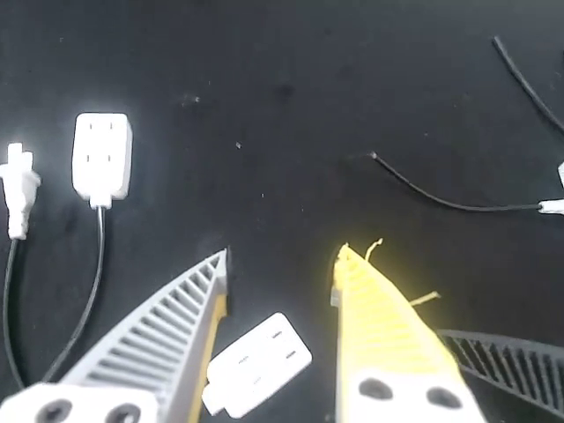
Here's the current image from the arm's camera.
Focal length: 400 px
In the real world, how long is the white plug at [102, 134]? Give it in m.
~0.062 m

